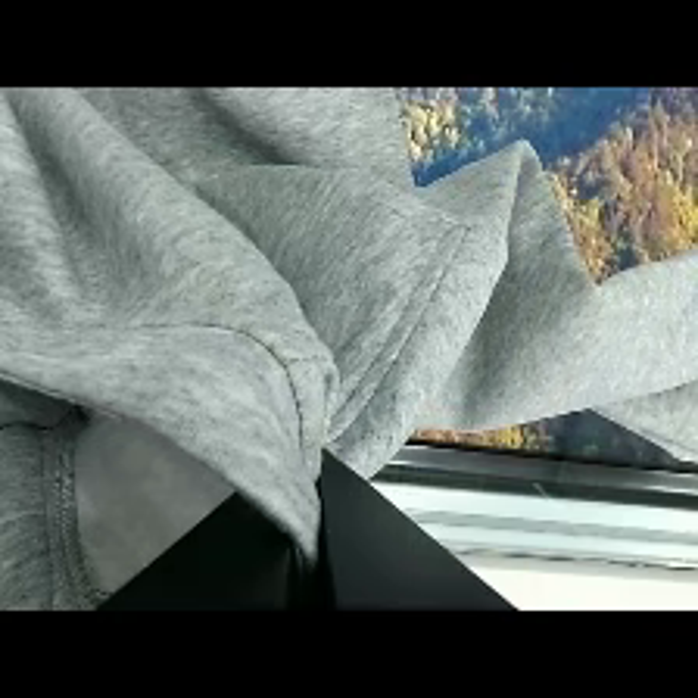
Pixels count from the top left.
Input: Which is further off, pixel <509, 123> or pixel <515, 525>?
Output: Pixel <515, 525>.
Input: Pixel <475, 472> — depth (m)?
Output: 0.389 m.
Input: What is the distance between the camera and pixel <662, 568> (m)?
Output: 0.423 m.
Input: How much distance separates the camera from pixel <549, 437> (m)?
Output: 0.388 m.
